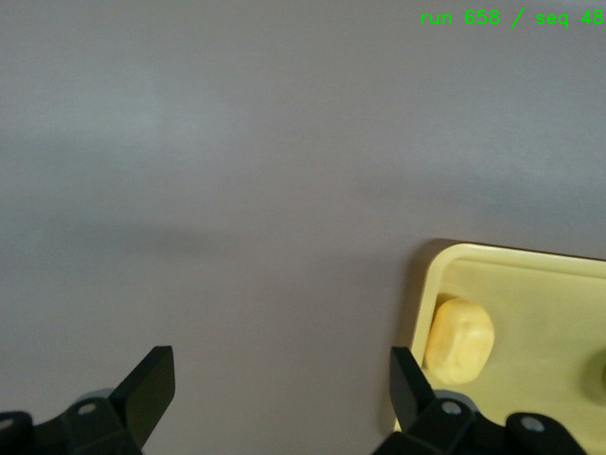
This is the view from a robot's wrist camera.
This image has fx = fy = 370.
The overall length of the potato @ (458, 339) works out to 4 inches.
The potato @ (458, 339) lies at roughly 15 inches from the camera.
